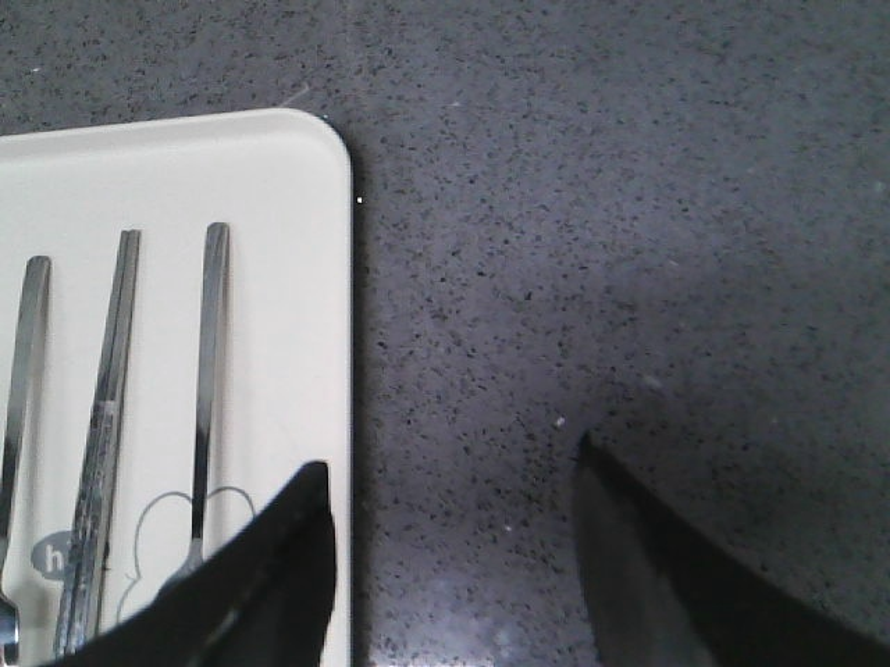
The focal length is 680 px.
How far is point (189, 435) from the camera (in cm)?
27.2
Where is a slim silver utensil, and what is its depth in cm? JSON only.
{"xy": [32, 306], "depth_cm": 29.2}
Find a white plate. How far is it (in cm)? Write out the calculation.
Pixel: (264, 173)
Edges: (175, 120), (175, 567)
Apparent size = 567 - 120 = 447 px
Physical size ≈ 18.4 cm
Distance = focal length · physical size / apparent size = 680 · 18.4 / 447 = 28.0 cm
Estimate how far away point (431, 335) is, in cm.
27.4
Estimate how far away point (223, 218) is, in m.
0.296
